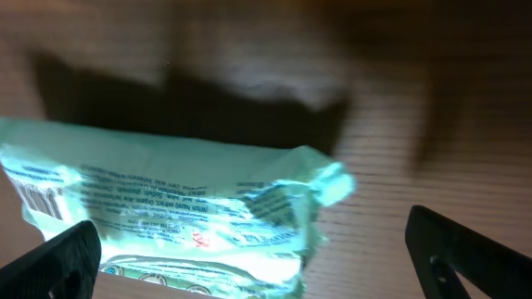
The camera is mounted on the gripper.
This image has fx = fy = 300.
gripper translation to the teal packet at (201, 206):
Left 0.013m / up 0.013m / forward 0.001m.
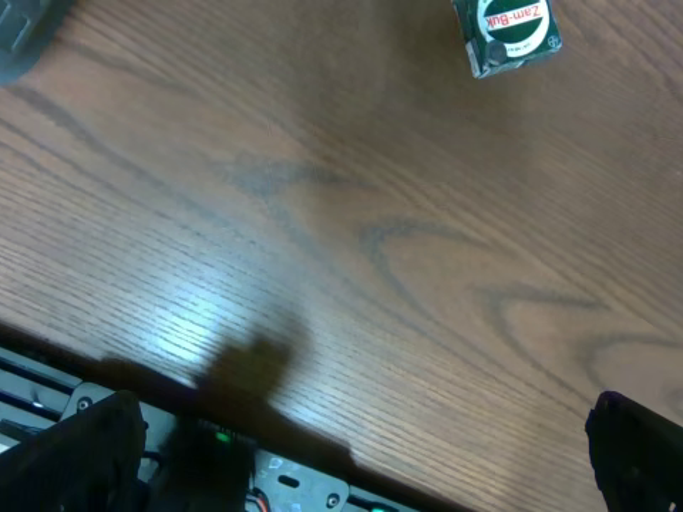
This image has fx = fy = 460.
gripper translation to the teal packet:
Right 0.106m / up 0.069m / forward 0.288m.
